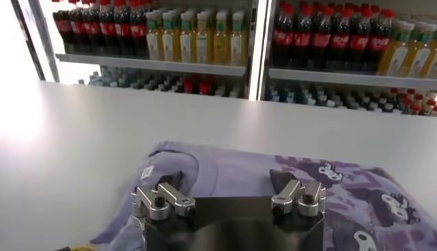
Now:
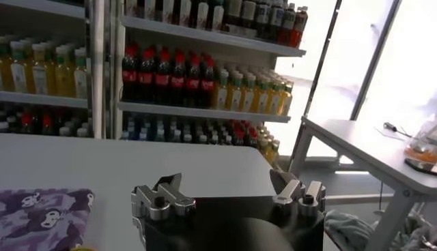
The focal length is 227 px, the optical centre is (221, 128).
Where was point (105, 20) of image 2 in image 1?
out of view
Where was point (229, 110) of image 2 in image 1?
[404, 76]
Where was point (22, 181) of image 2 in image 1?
[274, 148]
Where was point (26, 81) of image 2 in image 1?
[190, 51]
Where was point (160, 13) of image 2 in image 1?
out of view
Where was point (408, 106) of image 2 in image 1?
out of view
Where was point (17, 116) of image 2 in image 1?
[178, 85]
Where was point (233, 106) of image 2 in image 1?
[412, 70]
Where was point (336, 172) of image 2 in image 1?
out of view
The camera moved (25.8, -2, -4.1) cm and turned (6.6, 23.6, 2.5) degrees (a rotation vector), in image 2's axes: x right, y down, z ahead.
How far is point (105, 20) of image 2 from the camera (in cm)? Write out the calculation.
In image 1: out of view, so can't triangulate
Estimated depth ≈ 80.9 cm
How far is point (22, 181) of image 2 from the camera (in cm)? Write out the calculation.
In image 1: (274, 148)
Lens distortion: small
Without the rotation = (274, 148) rotated by (-6.6, -23.6, -2.5) degrees = (181, 174)
Shift in x = 181 - 22 = 159 px
Pixels from centre = 181 - 221 = -40 px
Depth = (focal length · move right - pixels from centre · move ahead) / shift = (227 · 25.8 - (-40) · (-4.1)) / 159 = (5856.6 - 164) / 159 = 5692.6 / 159 = 35.8 cm
